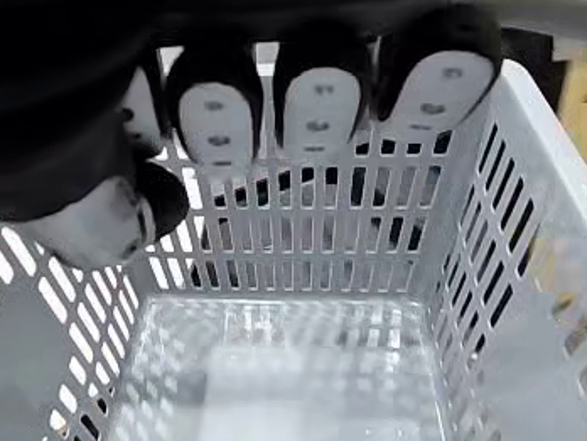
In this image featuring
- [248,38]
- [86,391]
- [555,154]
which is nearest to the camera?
[248,38]

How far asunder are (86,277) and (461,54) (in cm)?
27.8

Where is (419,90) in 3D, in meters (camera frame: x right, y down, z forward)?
(0.019, -0.020, 0.081)

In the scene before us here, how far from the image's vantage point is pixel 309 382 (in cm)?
34.4

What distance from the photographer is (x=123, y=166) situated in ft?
0.257

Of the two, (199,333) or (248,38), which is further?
(199,333)

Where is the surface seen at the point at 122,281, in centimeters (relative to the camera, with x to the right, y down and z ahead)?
(-12.1, 4.3, 35.0)

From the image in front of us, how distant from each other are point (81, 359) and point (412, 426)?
19.9cm

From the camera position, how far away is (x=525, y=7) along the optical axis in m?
0.074

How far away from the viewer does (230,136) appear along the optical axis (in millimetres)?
85

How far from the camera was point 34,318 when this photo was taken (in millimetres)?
242

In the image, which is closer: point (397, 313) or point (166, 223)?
point (166, 223)

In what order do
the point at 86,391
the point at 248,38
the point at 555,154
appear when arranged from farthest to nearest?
1. the point at 86,391
2. the point at 555,154
3. the point at 248,38

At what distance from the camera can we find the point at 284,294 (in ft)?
1.246

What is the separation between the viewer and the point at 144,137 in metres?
0.085

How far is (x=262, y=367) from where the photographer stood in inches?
13.80

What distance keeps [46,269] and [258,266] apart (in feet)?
0.499

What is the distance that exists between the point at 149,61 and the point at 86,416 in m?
0.284

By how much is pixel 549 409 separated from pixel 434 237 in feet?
0.497

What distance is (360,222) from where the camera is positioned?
331 mm

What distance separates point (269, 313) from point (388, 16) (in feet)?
1.040

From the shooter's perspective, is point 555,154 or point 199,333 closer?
point 555,154

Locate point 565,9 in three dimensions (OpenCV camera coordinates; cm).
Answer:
(3.8, -3.0, 7.5)
